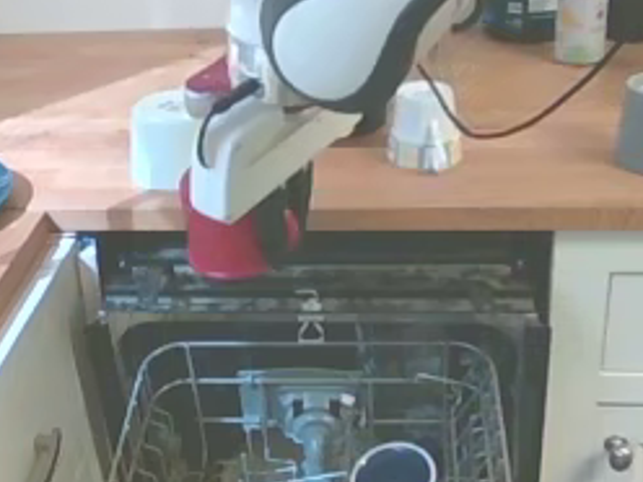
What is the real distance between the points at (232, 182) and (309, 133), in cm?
9.9
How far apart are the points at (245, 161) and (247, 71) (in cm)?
6.7
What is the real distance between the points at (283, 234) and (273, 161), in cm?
9.6
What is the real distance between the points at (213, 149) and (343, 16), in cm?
18.3
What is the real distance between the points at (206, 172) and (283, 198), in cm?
10.3
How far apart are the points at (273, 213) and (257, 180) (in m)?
0.081
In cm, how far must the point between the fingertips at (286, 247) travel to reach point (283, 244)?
1.9
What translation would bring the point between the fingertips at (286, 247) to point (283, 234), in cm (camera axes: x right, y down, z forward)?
-0.4, -1.4, -2.8
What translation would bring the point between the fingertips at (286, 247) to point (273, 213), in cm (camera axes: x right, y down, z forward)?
-1.3, -3.2, -3.7
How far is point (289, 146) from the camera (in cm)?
80.9
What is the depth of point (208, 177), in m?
0.765
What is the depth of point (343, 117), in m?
0.864
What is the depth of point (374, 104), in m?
0.644
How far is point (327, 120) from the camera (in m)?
0.845
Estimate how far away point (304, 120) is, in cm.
82.0
